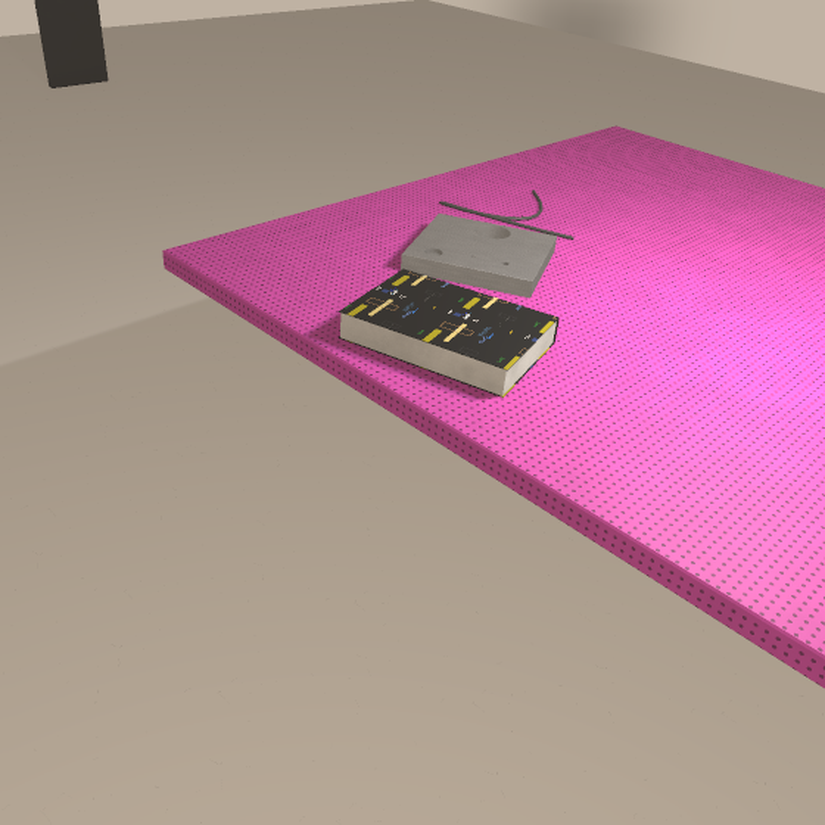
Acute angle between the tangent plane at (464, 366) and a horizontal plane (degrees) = 90
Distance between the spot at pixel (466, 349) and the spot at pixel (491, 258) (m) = 0.276
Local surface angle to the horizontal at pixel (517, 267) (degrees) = 0
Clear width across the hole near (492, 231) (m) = 0.052
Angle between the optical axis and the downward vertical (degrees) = 56
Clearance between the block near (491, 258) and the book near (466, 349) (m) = 0.064
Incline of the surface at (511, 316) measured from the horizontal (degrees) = 0
